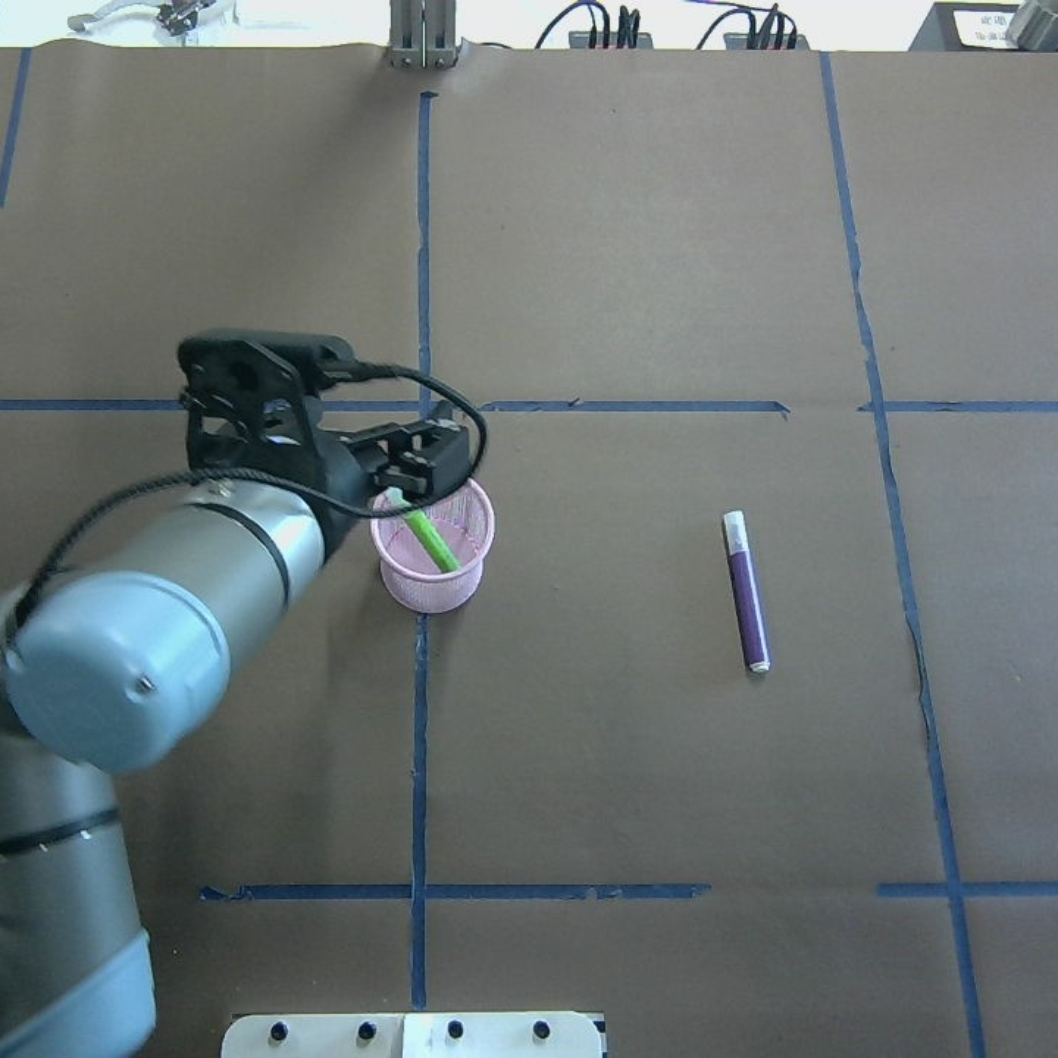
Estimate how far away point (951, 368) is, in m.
0.916
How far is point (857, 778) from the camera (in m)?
0.789
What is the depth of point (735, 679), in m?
0.817
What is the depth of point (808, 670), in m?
0.819
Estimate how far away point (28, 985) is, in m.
0.443
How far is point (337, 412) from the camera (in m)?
0.894
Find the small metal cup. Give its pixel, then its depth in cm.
(1042, 25), 107.8 cm
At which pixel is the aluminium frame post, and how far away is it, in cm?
(422, 33), 99.3 cm
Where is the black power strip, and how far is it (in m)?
(598, 34), 1.131 m
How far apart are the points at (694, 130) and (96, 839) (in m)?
0.858
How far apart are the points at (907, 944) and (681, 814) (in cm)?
18.2
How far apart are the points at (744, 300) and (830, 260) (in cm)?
9.6
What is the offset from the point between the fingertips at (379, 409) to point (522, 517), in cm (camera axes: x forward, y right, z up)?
18.5, 10.7, -6.9
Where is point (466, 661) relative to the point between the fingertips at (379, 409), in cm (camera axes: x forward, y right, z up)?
14.8, 6.0, -18.5
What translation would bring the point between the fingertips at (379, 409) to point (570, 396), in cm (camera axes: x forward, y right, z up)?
23.0, 15.3, 3.8
